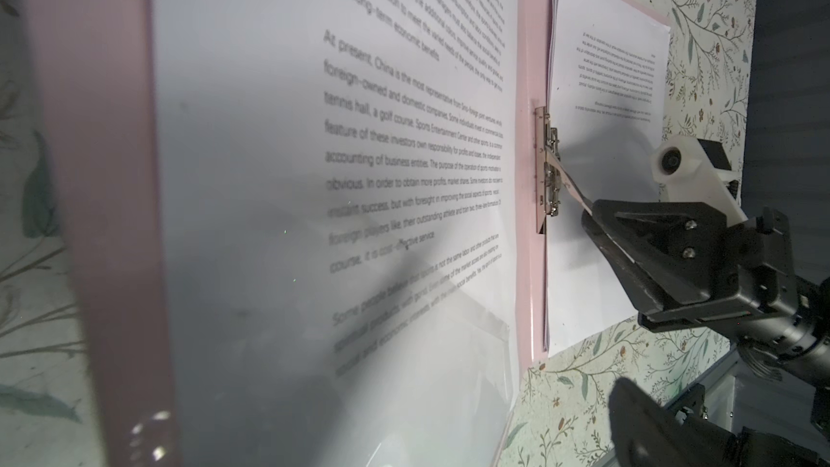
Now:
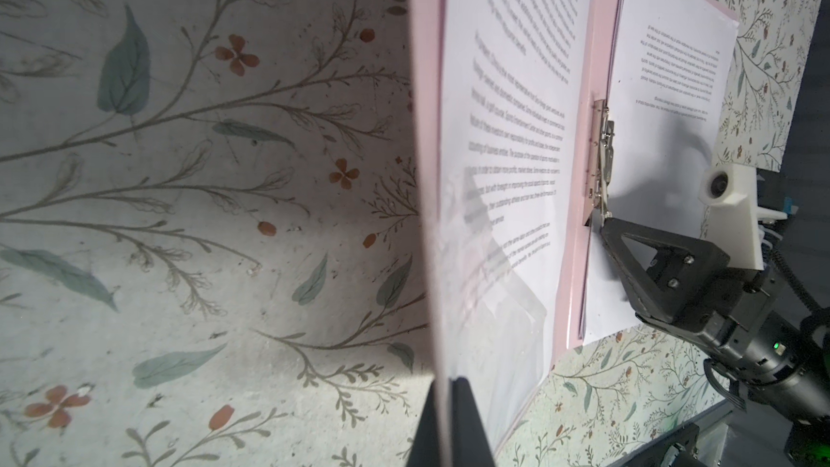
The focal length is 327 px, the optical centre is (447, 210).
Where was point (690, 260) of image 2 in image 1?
moved
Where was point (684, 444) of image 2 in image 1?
[692, 406]
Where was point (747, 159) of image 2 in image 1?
[711, 119]
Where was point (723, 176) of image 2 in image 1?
[674, 151]
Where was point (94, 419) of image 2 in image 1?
out of view
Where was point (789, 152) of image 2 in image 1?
[753, 103]
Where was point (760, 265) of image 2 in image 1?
moved
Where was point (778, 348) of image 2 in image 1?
moved
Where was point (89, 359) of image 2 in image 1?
out of view
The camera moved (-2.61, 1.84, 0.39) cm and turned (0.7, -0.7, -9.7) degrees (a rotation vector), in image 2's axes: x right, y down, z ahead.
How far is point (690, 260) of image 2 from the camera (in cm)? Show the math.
Same point in image 1: it moved, so can't triangulate
Estimated depth ≈ 25.0 cm
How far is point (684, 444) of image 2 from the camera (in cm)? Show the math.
Same point in image 1: (692, 406)
Lens distortion: small, but non-square pixels can throw off triangulation
Estimated depth ≈ 48.5 cm
